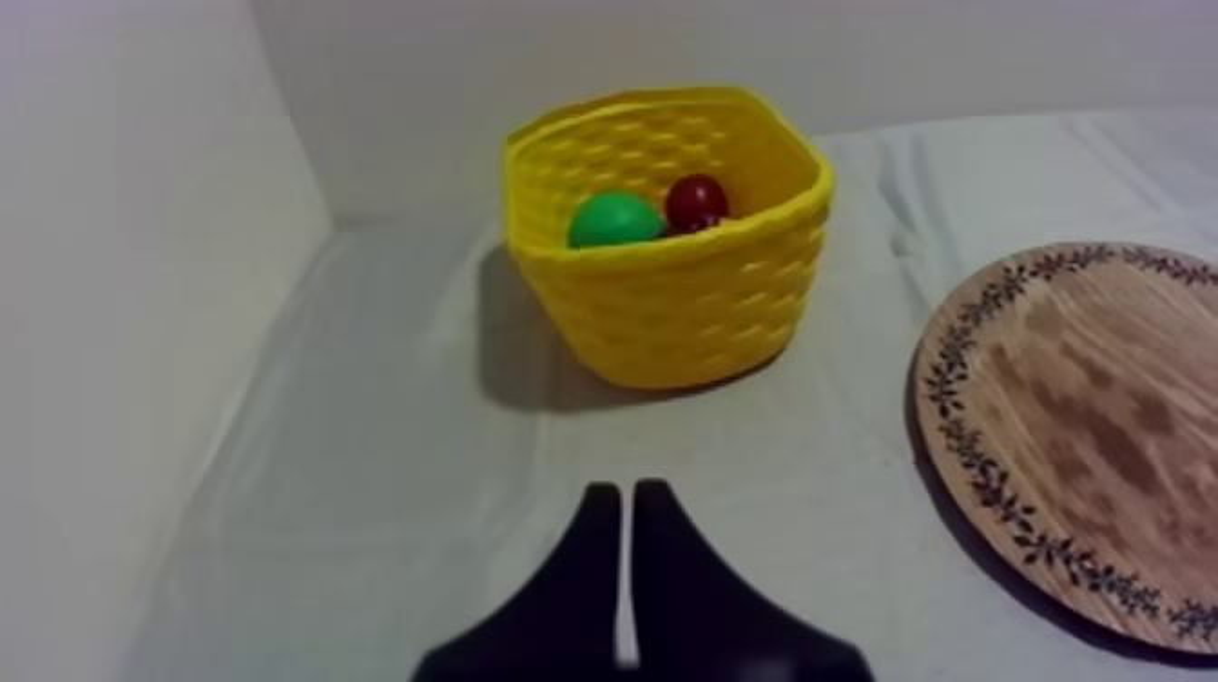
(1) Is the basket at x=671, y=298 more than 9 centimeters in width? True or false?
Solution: True
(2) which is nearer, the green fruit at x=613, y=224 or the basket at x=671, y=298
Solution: The basket
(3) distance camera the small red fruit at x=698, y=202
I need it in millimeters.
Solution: 527 millimeters
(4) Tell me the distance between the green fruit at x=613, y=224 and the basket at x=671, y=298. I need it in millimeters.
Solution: 119 millimeters
